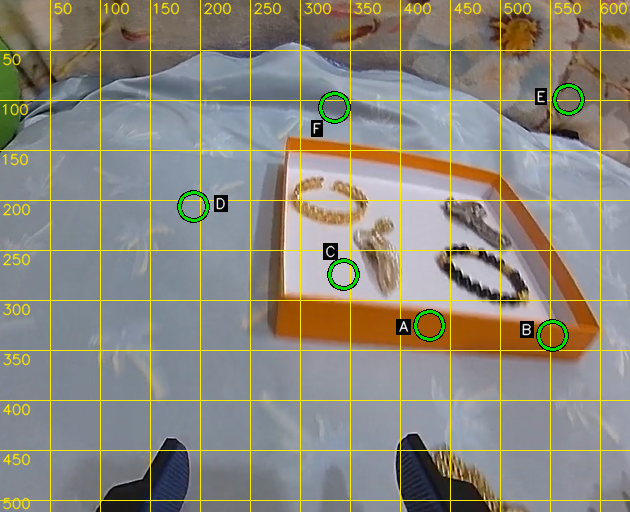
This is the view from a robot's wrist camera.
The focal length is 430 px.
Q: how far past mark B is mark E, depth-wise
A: About 282 millimeters.
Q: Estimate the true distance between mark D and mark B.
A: About 263 millimeters.
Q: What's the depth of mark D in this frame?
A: About 313 millimeters.
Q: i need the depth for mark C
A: About 274 millimeters.
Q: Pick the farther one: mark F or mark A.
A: Mark F.
